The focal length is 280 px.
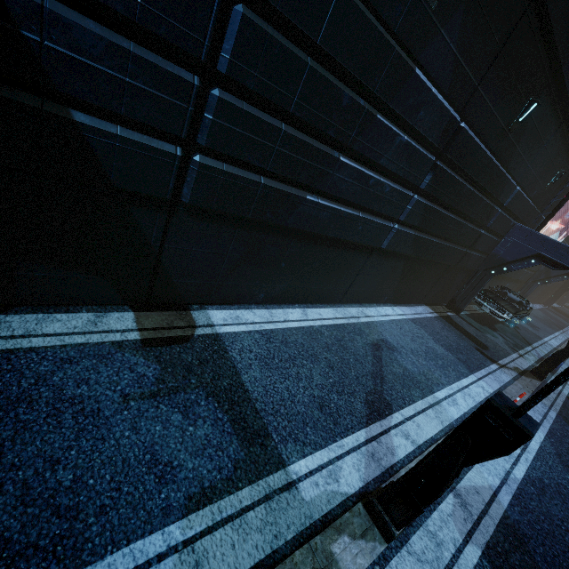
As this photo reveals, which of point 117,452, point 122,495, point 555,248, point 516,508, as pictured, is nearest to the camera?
point 122,495

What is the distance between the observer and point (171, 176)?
424 centimetres

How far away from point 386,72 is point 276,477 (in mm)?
6806

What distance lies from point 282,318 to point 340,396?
242cm

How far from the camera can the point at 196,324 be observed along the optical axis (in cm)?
583

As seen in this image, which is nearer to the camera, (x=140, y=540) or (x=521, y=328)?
(x=140, y=540)

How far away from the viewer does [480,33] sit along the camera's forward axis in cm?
582

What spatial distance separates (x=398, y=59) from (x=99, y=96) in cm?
482

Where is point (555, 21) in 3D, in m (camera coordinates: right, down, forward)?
(6.11, -5.93, 6.43)

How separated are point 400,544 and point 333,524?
3.56 feet

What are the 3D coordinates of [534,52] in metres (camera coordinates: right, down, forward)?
(6.16, -5.72, 7.00)

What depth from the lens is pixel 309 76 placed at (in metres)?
4.39

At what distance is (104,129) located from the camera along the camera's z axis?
11.6 ft

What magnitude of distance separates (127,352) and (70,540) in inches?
94.3

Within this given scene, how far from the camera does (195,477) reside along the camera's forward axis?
3.55 m

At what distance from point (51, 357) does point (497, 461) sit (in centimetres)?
881

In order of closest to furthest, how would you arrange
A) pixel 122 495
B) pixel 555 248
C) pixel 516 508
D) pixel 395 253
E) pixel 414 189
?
pixel 122 495
pixel 516 508
pixel 414 189
pixel 395 253
pixel 555 248

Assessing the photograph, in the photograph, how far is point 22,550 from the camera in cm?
252

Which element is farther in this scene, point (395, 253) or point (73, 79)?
point (395, 253)

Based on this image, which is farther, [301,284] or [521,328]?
[521,328]

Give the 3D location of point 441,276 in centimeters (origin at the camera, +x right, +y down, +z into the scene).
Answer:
(707, -38, 1281)

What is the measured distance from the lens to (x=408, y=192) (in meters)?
7.52

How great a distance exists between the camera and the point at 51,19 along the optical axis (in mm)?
2803
